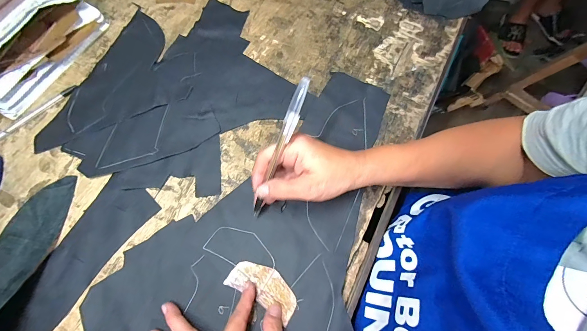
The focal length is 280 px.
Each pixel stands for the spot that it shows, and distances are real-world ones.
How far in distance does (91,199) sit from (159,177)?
3.24 inches

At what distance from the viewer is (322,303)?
29.5cm

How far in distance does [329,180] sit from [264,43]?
0.264 m

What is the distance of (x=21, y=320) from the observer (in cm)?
28.7

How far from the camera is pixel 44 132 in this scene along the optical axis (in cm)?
37.2

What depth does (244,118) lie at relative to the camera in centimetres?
38.1

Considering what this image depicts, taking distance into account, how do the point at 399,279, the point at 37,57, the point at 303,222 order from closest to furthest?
1. the point at 399,279
2. the point at 303,222
3. the point at 37,57

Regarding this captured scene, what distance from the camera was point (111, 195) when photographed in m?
0.337

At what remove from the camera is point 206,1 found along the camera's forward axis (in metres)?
0.459

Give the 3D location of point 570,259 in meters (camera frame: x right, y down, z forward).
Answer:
(0.176, 0.060, 0.179)

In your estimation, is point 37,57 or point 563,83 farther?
point 563,83

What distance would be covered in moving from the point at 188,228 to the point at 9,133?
28.2 cm

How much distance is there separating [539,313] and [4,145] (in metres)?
0.572

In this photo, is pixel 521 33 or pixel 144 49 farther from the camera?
pixel 521 33

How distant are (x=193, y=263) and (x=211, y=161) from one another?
12.1 centimetres

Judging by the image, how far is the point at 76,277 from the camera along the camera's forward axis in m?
0.306

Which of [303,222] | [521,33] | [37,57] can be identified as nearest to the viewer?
[303,222]

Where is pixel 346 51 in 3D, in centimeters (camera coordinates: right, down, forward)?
(7.9, -17.0, 42.2)

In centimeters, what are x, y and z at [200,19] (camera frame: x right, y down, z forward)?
(-14.6, -22.8, 44.2)

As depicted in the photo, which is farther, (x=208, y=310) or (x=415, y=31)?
(x=415, y=31)

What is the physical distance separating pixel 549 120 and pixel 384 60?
0.218m

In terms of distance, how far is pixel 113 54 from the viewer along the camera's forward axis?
415mm

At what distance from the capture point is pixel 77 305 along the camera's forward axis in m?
0.294
